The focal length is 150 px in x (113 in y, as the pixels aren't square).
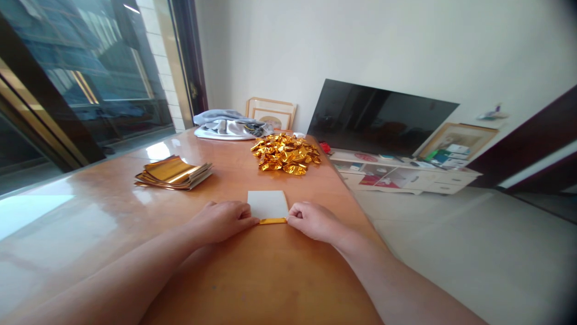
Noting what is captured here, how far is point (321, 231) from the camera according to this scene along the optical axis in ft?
0.831

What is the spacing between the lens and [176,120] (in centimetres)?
137.5

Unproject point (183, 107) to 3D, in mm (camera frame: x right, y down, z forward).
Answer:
(-865, -597, 1229)

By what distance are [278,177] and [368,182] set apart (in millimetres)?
1540

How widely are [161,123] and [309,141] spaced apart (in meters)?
1.524

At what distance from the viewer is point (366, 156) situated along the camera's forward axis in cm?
161.8

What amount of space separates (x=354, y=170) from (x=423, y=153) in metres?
0.977

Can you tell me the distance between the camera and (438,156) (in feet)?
6.042

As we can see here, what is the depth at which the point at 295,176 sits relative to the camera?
1.854ft

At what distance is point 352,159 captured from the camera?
1527 millimetres

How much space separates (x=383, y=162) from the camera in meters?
1.550

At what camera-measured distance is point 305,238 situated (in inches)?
11.99

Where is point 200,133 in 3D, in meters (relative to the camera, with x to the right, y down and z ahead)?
(-0.477, -0.207, 0.806)

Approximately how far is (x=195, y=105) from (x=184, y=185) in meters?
1.194

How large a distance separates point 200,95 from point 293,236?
1472 mm

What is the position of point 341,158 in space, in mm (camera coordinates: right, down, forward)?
(543, -59, 1507)

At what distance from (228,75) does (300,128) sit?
2.848ft

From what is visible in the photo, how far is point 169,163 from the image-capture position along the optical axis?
43.9 centimetres
